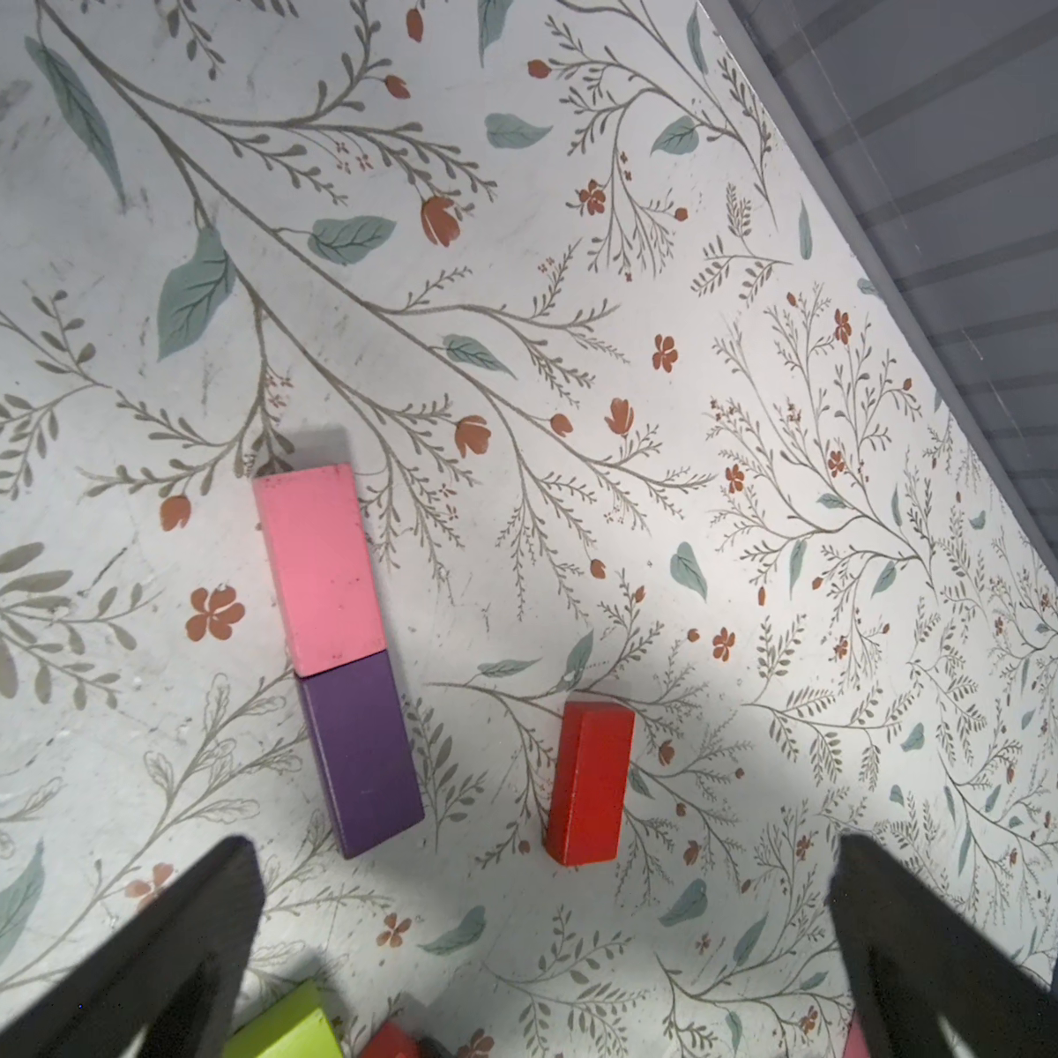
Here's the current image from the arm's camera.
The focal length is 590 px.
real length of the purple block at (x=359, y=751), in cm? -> Maybe 5.9 centimetres.
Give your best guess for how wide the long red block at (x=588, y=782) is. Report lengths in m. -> The long red block at (x=588, y=782): about 0.033 metres.
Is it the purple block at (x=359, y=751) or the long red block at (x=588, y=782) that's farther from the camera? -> The more distant is the long red block.
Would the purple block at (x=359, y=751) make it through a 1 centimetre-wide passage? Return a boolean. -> false
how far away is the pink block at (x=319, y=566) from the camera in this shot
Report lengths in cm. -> It's roughly 18.6 centimetres from the lens.
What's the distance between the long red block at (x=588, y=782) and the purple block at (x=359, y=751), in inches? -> ~3.9 inches
